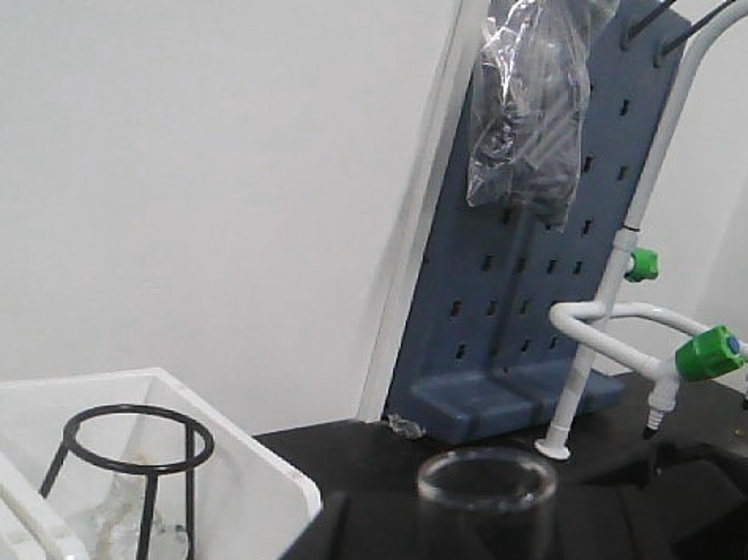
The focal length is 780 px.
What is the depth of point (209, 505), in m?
0.52
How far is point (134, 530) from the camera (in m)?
0.45
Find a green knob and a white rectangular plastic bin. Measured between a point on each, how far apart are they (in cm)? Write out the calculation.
Green knob: at (709, 355), depth ≈ 67.3 cm
White rectangular plastic bin: at (256, 504), depth ≈ 49.3 cm
Offset across the image ≈ 35.1 cm
Depth offset = 67.3 - 49.3 = 18.0 cm
Total distance = √(offset across the image² + depth offset²) = √(35.1² + 18.0²) = 39.4 cm
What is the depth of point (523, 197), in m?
0.81
